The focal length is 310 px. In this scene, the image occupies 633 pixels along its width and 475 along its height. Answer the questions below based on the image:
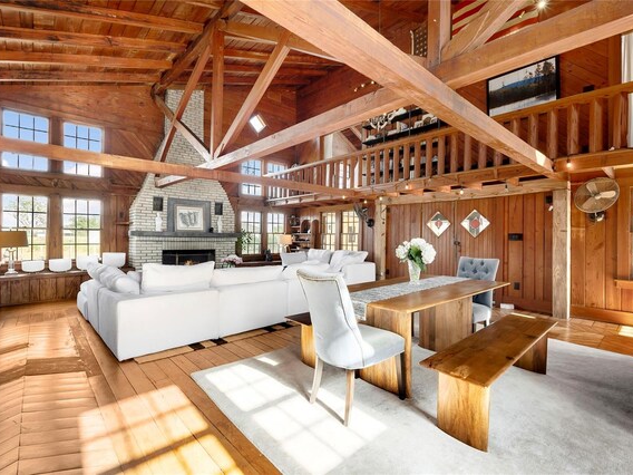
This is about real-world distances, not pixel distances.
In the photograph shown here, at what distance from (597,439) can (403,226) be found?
5652mm

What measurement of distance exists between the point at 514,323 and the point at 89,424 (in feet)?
11.5

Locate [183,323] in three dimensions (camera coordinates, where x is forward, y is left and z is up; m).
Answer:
(3.58, 1.50, -0.98)

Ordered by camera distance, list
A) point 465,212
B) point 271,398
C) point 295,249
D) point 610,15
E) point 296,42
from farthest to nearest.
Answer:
point 295,249
point 465,212
point 296,42
point 271,398
point 610,15

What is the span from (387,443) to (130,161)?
4646mm

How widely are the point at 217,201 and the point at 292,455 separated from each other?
7671mm

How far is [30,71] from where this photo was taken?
5.69 meters

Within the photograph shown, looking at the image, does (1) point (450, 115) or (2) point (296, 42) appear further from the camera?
(2) point (296, 42)

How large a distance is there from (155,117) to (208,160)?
368cm

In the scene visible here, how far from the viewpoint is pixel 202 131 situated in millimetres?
8387

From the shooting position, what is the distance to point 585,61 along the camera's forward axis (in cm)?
518

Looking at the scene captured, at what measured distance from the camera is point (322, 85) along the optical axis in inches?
384

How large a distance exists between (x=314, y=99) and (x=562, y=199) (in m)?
7.57

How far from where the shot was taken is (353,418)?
7.24ft

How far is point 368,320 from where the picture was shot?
2810mm

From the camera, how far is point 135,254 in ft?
24.3

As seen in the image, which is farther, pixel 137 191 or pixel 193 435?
pixel 137 191

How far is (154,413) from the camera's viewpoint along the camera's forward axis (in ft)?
7.63

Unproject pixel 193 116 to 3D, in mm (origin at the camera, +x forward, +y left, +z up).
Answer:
(8165, 3172, 3128)

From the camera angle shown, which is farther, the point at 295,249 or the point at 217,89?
the point at 295,249

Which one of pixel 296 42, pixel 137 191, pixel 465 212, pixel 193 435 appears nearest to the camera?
pixel 193 435

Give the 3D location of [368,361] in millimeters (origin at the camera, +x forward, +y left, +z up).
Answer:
(2159, -364, -865)

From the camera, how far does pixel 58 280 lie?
6.21 meters
